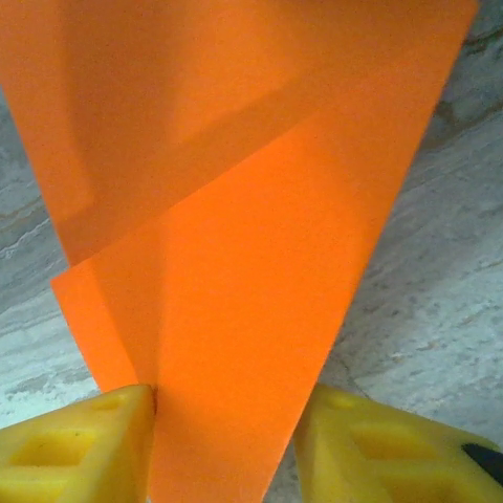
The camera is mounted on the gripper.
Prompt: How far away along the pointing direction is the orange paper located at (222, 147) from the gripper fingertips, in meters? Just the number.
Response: 0.032

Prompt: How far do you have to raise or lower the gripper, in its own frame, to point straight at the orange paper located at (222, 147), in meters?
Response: up by 0.052

